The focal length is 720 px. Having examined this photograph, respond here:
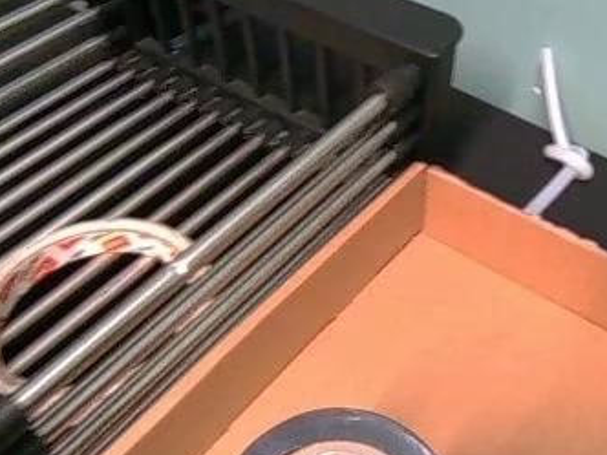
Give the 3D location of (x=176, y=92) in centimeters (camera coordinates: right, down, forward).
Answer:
(-6.7, -7.2, 40.9)

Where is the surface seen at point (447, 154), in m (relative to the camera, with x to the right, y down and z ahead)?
(0.075, -0.038, 0.375)

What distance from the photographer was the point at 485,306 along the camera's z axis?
30.0cm

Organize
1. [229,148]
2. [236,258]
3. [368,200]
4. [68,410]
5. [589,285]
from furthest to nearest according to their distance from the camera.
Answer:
1. [229,148]
2. [368,200]
3. [589,285]
4. [236,258]
5. [68,410]

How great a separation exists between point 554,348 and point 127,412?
16.5 cm

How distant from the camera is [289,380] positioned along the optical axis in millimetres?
282

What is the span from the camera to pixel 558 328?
288mm

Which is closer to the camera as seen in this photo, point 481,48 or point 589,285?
point 589,285

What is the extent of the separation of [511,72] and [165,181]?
7.48 inches

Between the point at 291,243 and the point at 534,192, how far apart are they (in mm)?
142

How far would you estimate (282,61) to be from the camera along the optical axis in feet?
1.146

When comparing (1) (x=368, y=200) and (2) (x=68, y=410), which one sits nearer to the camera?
(2) (x=68, y=410)

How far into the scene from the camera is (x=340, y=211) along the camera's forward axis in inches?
11.55

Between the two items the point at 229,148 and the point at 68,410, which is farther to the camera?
the point at 229,148

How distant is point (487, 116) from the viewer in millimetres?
395

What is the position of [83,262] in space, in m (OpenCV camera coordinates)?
(-0.094, 0.016, 0.329)

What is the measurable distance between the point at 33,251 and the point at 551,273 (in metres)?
0.215

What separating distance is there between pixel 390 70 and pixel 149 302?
13.3cm

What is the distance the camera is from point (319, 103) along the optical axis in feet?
1.203

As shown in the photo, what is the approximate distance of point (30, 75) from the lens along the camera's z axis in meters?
0.398

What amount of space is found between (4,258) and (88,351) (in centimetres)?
14.5

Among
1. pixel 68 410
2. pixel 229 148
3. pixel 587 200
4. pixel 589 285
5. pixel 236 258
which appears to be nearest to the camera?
pixel 68 410

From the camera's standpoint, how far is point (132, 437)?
22.9cm
